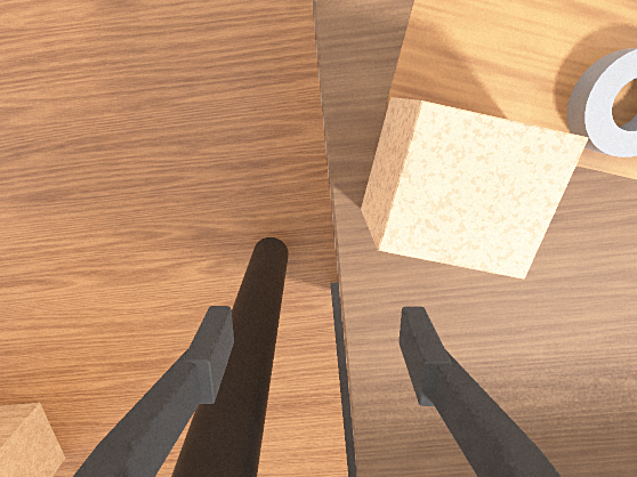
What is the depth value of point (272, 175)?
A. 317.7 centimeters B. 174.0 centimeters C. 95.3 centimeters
C
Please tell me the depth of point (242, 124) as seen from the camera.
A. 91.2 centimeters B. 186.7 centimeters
A
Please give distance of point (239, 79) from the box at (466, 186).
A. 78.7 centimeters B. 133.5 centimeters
A
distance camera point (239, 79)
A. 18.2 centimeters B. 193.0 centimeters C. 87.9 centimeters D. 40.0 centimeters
C
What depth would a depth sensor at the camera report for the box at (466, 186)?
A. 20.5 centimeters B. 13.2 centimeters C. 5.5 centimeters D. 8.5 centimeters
A
